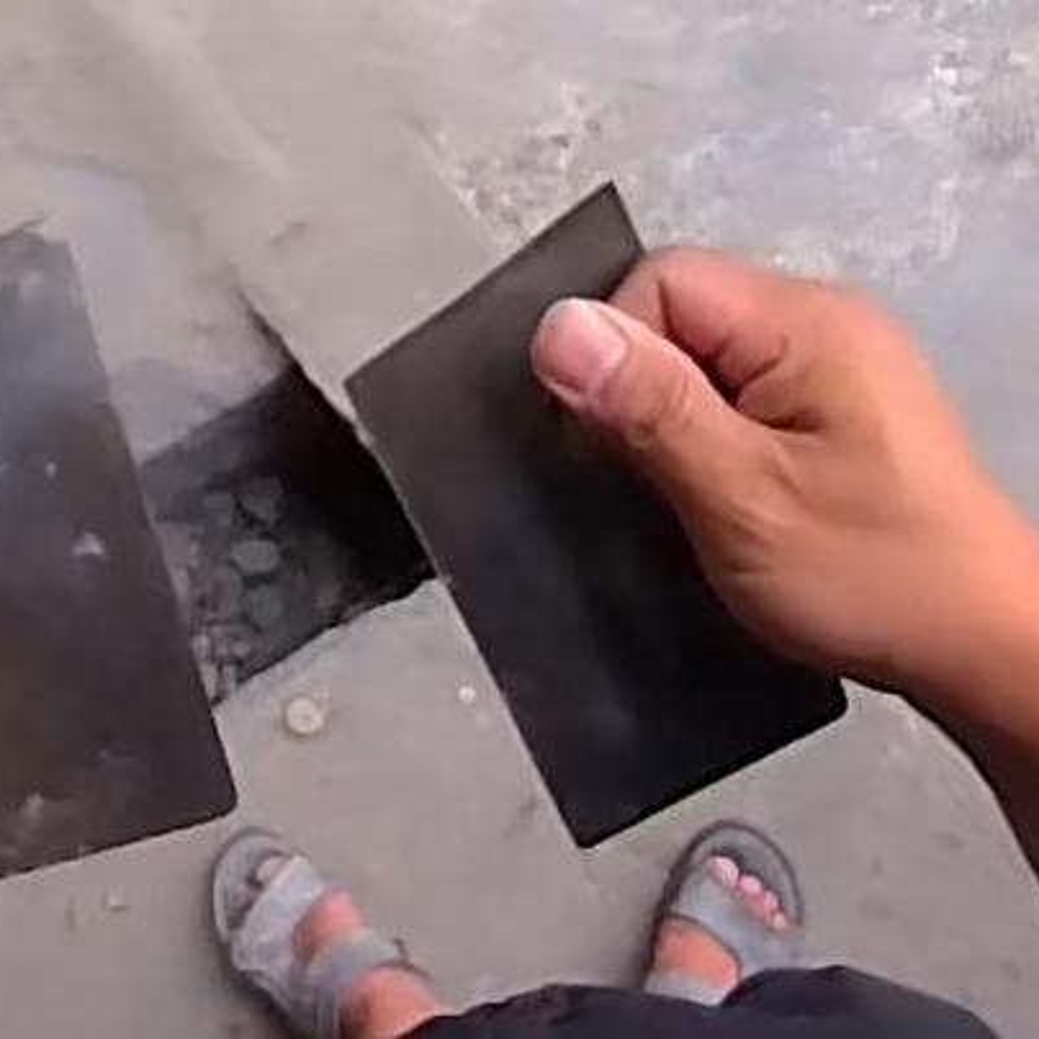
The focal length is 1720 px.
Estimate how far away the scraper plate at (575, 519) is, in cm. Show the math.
Endpoints: (479, 281), (734, 774)
True span ~ 12.8 cm
Apparent span = sqrt((734 - 479)**2 + (774 - 281)**2) = 555 px
Depth = focal length * true span / apparent span = 1720 * 12.8 / 555 = 39.7 cm
